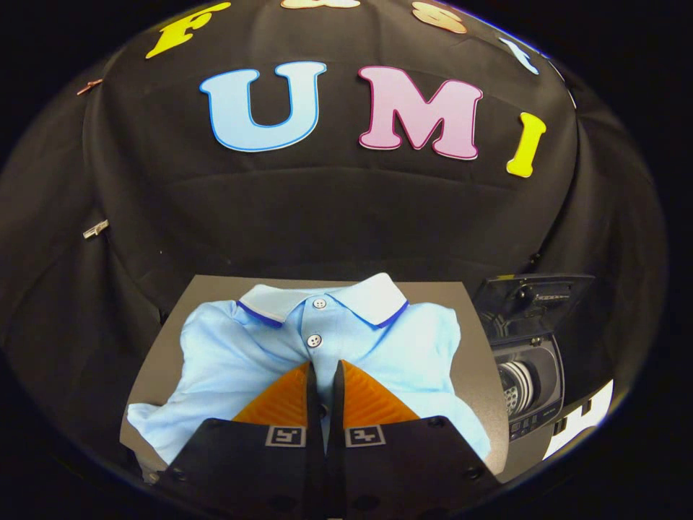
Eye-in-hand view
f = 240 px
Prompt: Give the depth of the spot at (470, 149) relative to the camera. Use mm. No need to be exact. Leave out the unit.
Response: 586

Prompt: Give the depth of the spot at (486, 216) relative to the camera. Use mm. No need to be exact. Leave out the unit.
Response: 761

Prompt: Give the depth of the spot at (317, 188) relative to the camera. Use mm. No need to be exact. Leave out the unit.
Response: 655

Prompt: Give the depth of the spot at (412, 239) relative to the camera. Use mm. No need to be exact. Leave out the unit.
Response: 819

